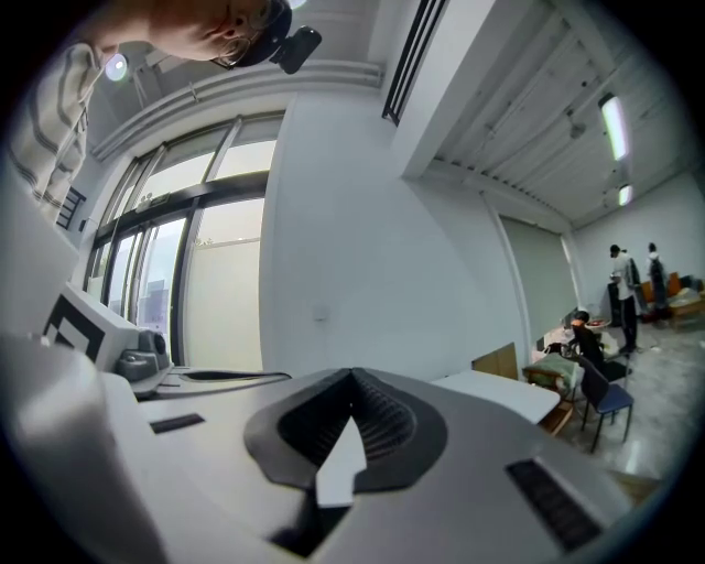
The distance from the camera to the spot at pixel (410, 140) is 1058 millimetres.
The estimated depth of the spot at pixel (379, 367) from the camera is 931 millimetres.
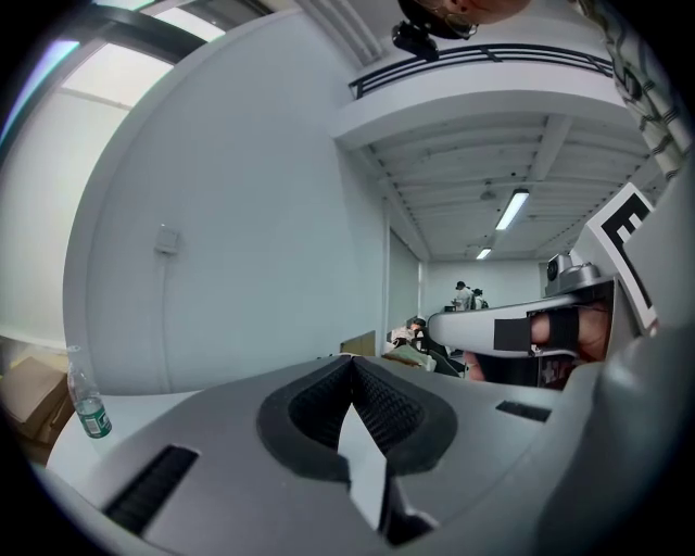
The distance from the camera to the spot at pixel (466, 277) is 4775 millimetres.
The estimated depth of the spot at pixel (437, 209) from the camera is 2497 millimetres.
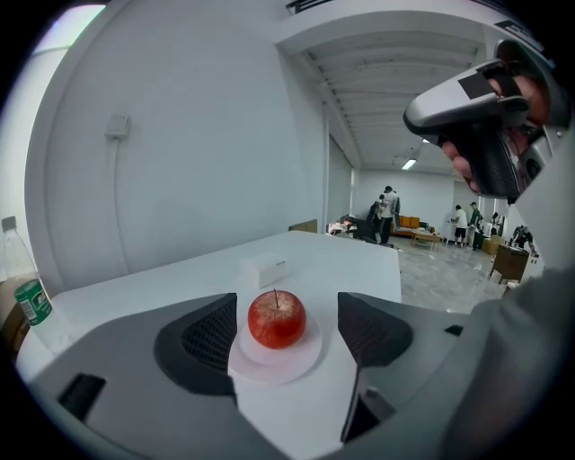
The distance from the camera to the spot at pixel (369, 201) is 4838 millimetres.
The estimated depth of the spot at pixel (297, 210) from the camera is 1257 millimetres.
